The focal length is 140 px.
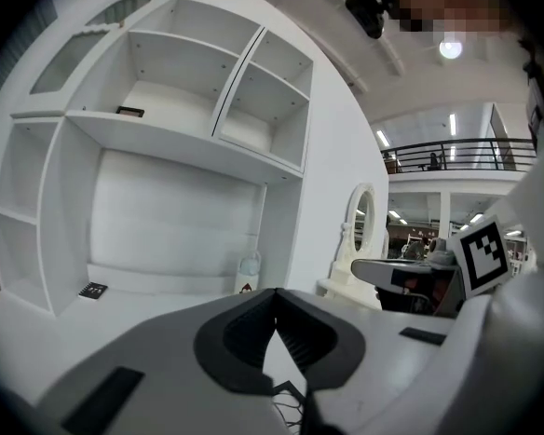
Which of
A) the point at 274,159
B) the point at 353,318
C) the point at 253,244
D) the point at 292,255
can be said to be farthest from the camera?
the point at 253,244

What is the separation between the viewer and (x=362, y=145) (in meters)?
1.173

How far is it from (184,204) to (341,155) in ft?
3.492

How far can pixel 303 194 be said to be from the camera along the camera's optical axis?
43.8 cm

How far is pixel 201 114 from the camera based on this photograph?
1.500ft

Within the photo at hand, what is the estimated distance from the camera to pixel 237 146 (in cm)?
31.5

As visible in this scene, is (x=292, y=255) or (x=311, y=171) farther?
(x=311, y=171)

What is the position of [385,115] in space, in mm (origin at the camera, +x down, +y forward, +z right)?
(-3112, 2997, 3393)

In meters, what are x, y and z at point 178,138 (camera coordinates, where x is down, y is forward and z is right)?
(-0.188, 0.271, -0.219)

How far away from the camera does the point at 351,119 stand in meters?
1.058

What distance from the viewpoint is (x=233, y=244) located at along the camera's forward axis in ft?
1.922

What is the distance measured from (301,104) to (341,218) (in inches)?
31.64

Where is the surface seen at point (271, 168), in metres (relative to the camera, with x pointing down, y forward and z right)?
(-0.143, 0.394, -0.001)

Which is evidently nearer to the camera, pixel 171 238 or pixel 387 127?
pixel 171 238

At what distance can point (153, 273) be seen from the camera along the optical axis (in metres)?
0.409

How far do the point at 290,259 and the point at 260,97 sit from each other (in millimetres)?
609

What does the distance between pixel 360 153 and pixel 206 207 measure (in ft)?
4.573

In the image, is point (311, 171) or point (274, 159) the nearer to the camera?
point (274, 159)

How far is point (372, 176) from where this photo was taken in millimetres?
1305

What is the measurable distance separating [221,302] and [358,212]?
146.2 cm

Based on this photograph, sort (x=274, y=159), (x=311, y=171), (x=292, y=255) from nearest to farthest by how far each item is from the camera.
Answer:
(x=274, y=159), (x=292, y=255), (x=311, y=171)

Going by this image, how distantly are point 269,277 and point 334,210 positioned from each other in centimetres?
68.5

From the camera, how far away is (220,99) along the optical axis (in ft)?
0.924
